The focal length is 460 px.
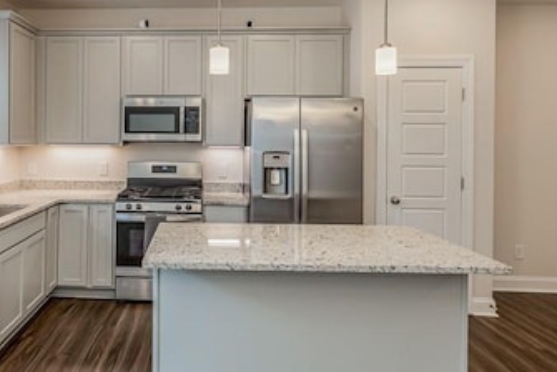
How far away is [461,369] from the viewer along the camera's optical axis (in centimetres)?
265

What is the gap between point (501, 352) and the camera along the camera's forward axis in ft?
12.6

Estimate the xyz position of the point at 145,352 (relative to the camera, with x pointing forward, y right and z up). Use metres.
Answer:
(3.25, -0.96, -1.18)

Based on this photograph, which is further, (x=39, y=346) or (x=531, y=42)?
(x=531, y=42)

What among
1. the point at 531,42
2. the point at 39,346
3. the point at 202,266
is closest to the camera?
the point at 202,266

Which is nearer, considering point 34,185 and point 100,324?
point 100,324

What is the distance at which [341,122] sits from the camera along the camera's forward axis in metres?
4.05

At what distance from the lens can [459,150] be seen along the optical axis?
4389mm

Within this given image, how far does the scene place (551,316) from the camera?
468 centimetres

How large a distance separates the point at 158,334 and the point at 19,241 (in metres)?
1.51

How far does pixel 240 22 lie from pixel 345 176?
1967 mm

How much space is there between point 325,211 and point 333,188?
21 cm

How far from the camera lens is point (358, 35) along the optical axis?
425 centimetres

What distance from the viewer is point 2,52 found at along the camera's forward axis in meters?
3.53

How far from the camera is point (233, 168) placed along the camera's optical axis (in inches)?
189

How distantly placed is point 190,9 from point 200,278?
10.8ft

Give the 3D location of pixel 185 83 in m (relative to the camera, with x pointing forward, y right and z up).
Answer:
(4.39, -0.93, 1.02)

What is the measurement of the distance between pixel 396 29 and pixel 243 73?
1.40 m

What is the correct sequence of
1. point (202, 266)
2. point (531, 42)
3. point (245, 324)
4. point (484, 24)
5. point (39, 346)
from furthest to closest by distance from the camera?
point (531, 42) > point (484, 24) > point (39, 346) > point (245, 324) > point (202, 266)

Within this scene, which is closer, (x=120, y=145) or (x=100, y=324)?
(x=100, y=324)

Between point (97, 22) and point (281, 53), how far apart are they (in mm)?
1994

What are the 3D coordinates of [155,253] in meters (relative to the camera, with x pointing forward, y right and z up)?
(2.15, -0.60, -0.32)

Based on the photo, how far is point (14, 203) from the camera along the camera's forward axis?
11.6ft
